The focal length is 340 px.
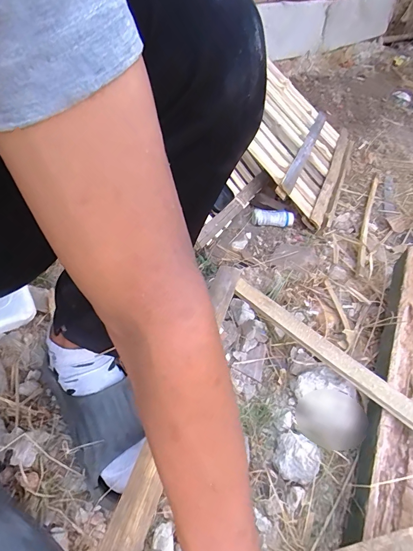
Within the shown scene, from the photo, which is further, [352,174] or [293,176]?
[352,174]

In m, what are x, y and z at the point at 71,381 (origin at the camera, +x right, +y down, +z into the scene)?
(-0.167, 0.131, 0.418)

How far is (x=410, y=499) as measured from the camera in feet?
1.189

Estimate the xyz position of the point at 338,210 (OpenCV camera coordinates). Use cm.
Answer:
(31.6, -15.4, 81.1)

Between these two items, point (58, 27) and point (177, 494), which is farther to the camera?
point (177, 494)

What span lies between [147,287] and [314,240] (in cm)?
63.6

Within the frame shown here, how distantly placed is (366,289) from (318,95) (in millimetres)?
1150

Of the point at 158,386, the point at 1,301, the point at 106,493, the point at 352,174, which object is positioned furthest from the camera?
the point at 352,174

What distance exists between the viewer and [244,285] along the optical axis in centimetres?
54.0

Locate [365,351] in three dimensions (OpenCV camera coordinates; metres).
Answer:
(0.253, 0.121, 0.540)

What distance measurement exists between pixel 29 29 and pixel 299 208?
69.1cm

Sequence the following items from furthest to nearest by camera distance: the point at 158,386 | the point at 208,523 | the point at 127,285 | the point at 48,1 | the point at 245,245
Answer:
the point at 245,245 > the point at 208,523 > the point at 158,386 > the point at 127,285 > the point at 48,1

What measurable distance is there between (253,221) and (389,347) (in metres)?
0.387

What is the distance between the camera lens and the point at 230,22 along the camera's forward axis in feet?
0.575

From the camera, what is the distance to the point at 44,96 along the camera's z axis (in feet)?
0.419

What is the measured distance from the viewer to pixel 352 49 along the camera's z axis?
1668 mm

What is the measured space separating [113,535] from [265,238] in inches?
22.58

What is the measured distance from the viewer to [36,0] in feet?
0.375

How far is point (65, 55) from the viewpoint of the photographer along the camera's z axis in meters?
0.125

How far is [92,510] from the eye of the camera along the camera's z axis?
373mm

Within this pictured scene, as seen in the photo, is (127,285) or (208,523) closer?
(127,285)

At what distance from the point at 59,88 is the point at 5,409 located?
1.501ft

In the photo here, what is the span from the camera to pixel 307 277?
64.2 cm
